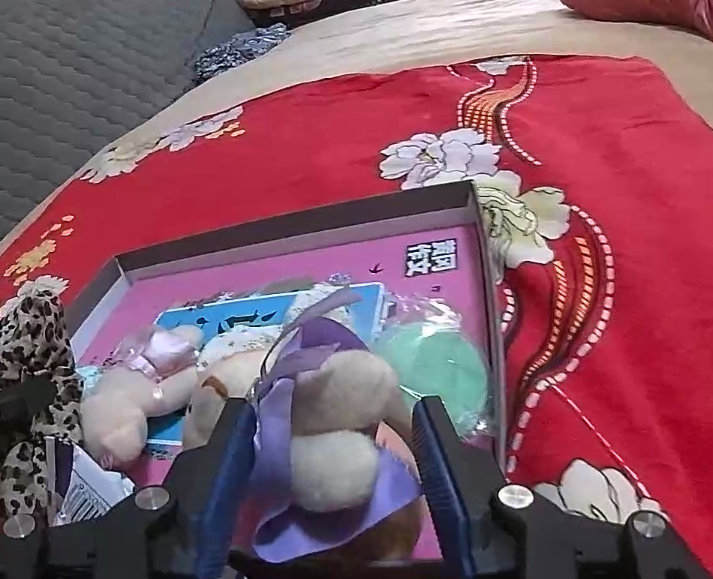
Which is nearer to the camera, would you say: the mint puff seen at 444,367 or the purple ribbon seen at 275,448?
purple ribbon
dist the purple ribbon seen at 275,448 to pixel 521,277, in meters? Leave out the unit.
0.174
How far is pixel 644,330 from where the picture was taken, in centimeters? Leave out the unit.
18.9
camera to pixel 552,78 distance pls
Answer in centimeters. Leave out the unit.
44.5
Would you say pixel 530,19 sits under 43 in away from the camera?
yes
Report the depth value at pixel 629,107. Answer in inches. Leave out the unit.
14.0
